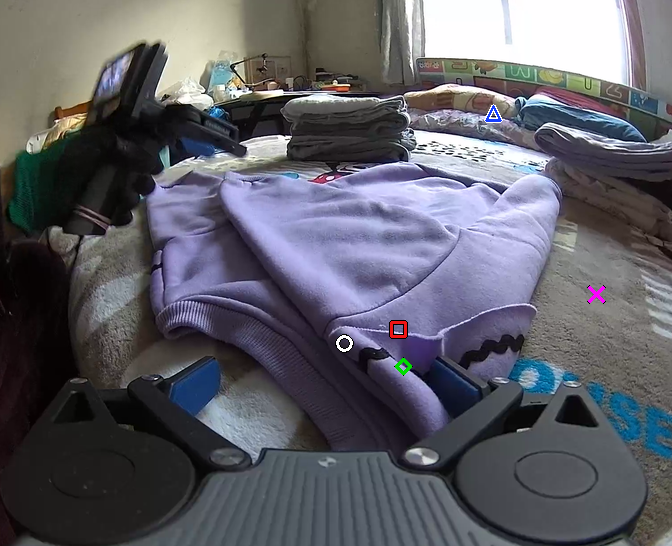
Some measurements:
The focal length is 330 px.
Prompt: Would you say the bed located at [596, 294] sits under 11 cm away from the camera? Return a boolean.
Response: False

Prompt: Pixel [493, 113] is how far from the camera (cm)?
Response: 115.6

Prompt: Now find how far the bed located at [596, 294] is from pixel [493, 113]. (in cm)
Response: 125.9

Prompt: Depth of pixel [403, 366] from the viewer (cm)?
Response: 13.5

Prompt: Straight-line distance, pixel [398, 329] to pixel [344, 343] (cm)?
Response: 2.8

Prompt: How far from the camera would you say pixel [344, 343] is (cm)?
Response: 13.6

